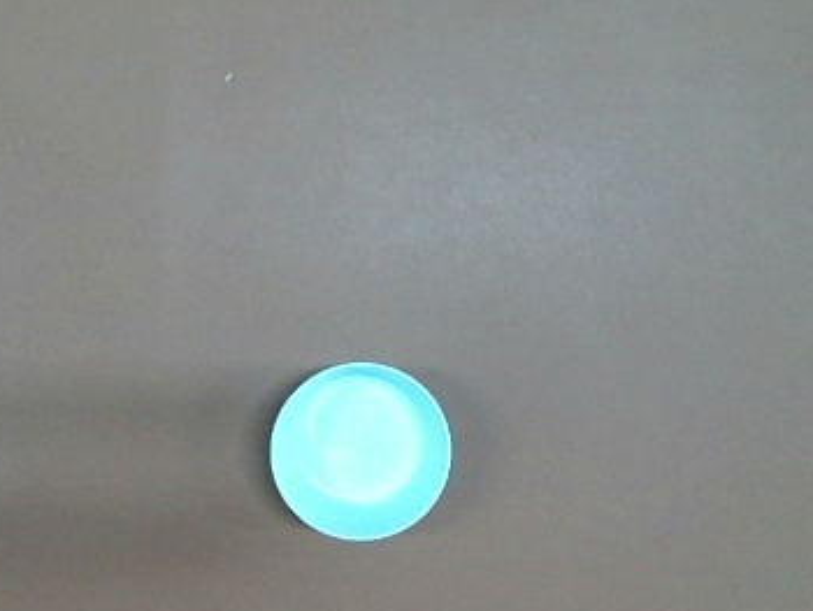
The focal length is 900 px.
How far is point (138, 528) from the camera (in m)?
0.653
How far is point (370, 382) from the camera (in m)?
0.618
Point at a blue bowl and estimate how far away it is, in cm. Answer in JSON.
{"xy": [358, 449], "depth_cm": 63.3}
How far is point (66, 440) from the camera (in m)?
0.643
